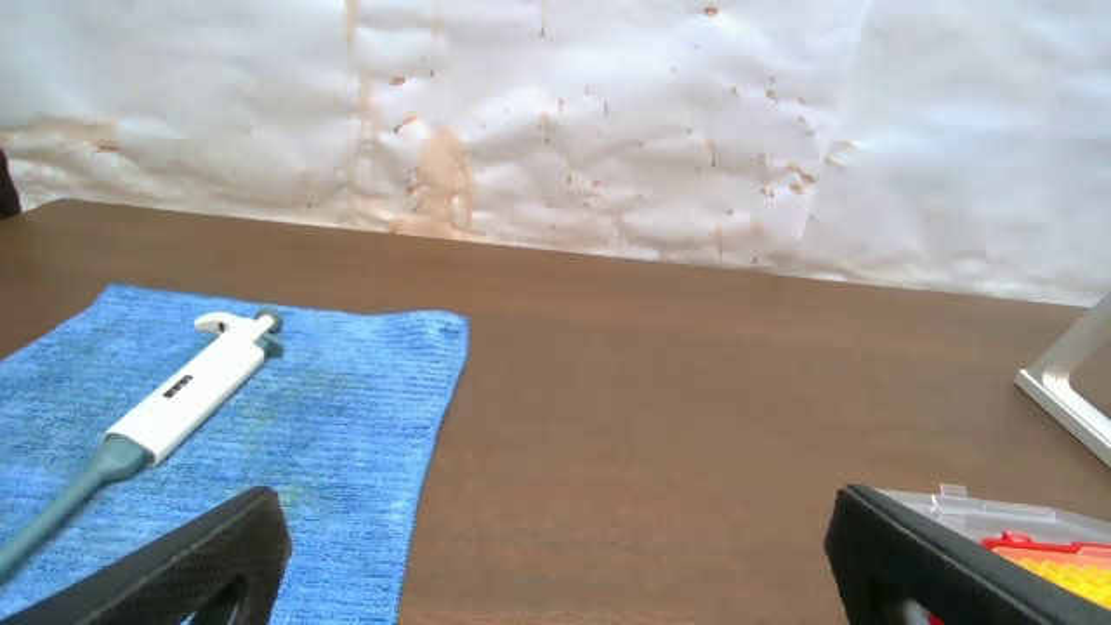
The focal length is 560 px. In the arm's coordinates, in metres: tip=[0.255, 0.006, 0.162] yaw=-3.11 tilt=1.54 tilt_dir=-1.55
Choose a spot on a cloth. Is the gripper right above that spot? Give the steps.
Cloth: at (322, 431)
Where the gripper would land: below the image
Offset right in the image: about -0.129 m
Offset up in the image: about 0.188 m
Image right, in the arm's axes = (cos(yaw), sin(yaw)) = (cos(-3.11), sin(-3.11)) = (-1.000, -0.032)
Image up, in the arm's axes = (-sin(yaw), cos(yaw)) = (0.032, -1.000)
Move = offset right * image right + offset up * image up = -0.129 * (-1.000, -0.032) + 0.188 * (0.032, -1.000) = (0.135, -0.184) m
New position = tip + move = (0.255, 0.006) + (0.135, -0.184) = (0.390, -0.178) m
Length of the move = sqrt(0.135^2 + (-0.184)^2) = 0.228 m
Lined up (within 0.02 m)? 0.228 >= 0.02, so no
